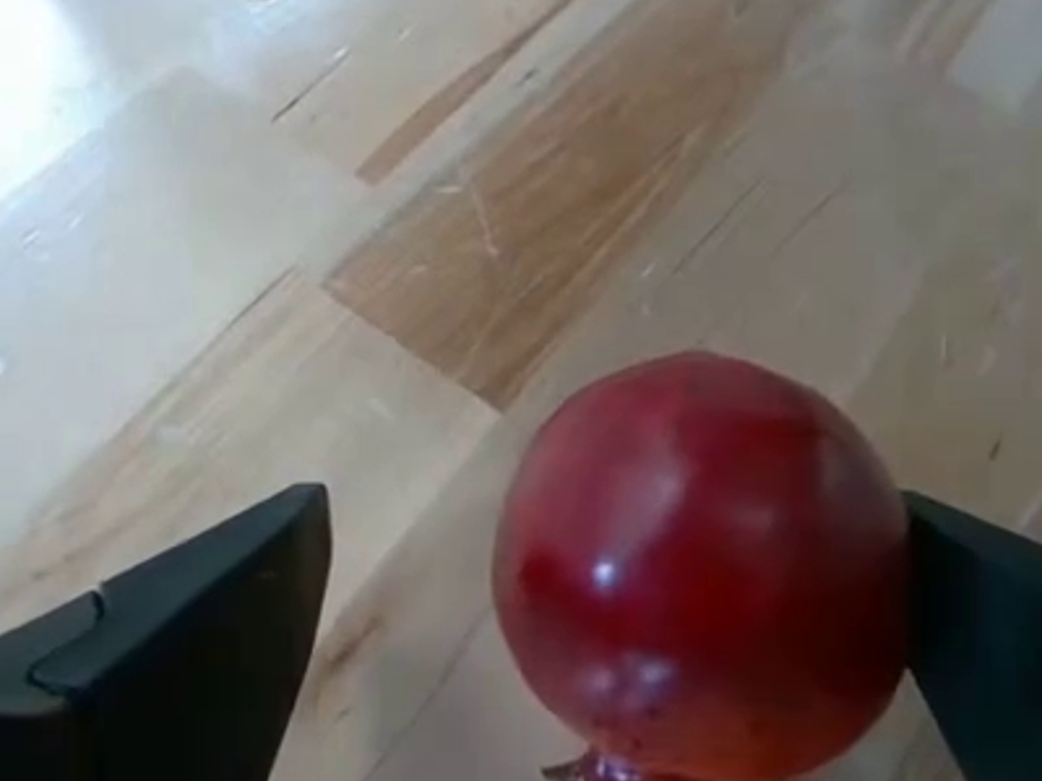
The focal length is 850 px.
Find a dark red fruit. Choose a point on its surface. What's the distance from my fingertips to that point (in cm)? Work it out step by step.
Where the fingertips would meet: at (604, 542), depth ≈ 11.0 cm
Dark red fruit: at (702, 566), depth ≈ 8.4 cm
Ahead = object depth - fingertip depth = 8.4 - 11.0 = -2.6 cm
Right of the fingertips ≈ 0.7 cm
Down from the fingertips ≈ -0.2 cm
Straight-line distance = √(ahead² + right² + down²) = √((-2.6)² + 0.7² + (-0.2)²) = 2.7 cm
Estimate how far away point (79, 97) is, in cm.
15.1
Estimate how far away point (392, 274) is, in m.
0.14
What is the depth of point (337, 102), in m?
0.16
